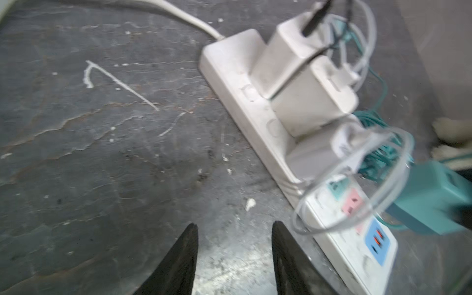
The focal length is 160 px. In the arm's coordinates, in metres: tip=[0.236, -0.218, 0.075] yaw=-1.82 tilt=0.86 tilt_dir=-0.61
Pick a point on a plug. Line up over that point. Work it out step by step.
Plug: at (432, 199)
Spot straight below the gripper: (207, 221)
Gap right in the picture ≈ 0.130 m
Gap up in the picture ≈ 0.017 m
Picture right, in the arm's axes = (cos(yaw), sin(yaw)) = (cos(-1.82), sin(-1.82)) = (-0.247, -0.969)
Picture up, in the arm's axes = (-sin(yaw), cos(yaw)) = (0.969, -0.247)
Move = gap right × picture right + gap up × picture up = 0.130 × (-0.247, -0.969) + 0.017 × (0.969, -0.247) = (-0.016, -0.130) m
New position = tip + move = (0.236, -0.218) + (-0.016, -0.130) = (0.220, -0.348) m
Length of the move = √((-0.016)² + (-0.130)²) = 0.131 m
Lined up before moving (within 0.02 m)? 0.131 ≥ 0.02, so no
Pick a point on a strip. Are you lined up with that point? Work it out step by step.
Strip: at (229, 66)
Spot straight below the gripper: (207, 221)
Gap right in the picture ≈ 0.008 m
Gap up in the picture ≈ 0.137 m
Picture right, in the arm's axes = (cos(yaw), sin(yaw)) = (cos(-1.82), sin(-1.82)) = (-0.247, -0.969)
Picture up, in the arm's axes = (-sin(yaw), cos(yaw)) = (0.969, -0.247)
Move = gap right × picture right + gap up × picture up = 0.008 × (-0.247, -0.969) + 0.137 × (0.969, -0.247) = (0.131, -0.042) m
New position = tip + move = (0.236, -0.218) + (0.131, -0.042) = (0.367, -0.260) m
Length of the move = √(0.131² + (-0.042)²) = 0.138 m
Lined up (within 0.02 m)? 0.138 ≥ 0.02, so no
